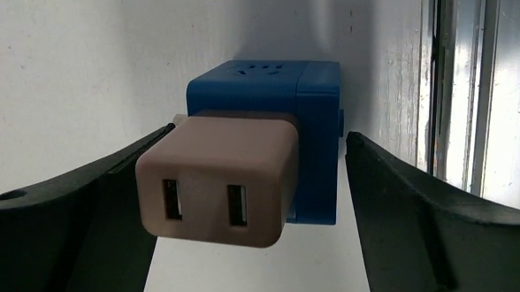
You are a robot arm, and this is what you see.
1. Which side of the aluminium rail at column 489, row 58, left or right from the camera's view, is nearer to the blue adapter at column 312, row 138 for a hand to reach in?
Left
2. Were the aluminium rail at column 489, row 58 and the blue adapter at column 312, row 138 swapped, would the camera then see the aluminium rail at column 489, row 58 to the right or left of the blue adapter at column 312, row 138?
Left
